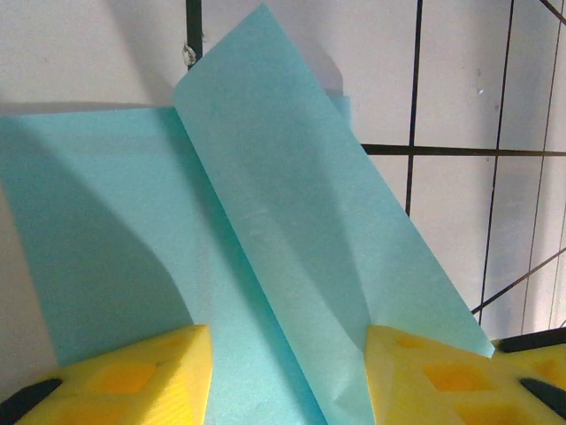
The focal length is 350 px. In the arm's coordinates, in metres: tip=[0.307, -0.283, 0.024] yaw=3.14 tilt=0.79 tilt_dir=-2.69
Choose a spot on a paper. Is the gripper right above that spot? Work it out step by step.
Paper: pixel (340, 261)
Going straight down, the gripper lands at: (251, 322)
Error right in the image ≈ 0.012 m
Error up in the image ≈ 0.022 m
Image right, in the arm's axes = (cos(yaw), sin(yaw)) = (cos(3.14), sin(3.14)) = (-1.000, 0.002)
Image up, in the arm's axes = (-sin(yaw), cos(yaw)) = (-0.002, -1.000)
Move = error right · image right + error up · image up = 0.012 · (-1.000, 0.002) + 0.022 · (-0.002, -1.000) = (-0.012, -0.022) m
New position = tip + move = (0.307, -0.283) + (-0.012, -0.022) = (0.295, -0.305) m
Distance to move = √((-0.012)² + (-0.022)²) = 0.025 m
Lined up (within 0.02 m)? 0.025 ≥ 0.02, so no
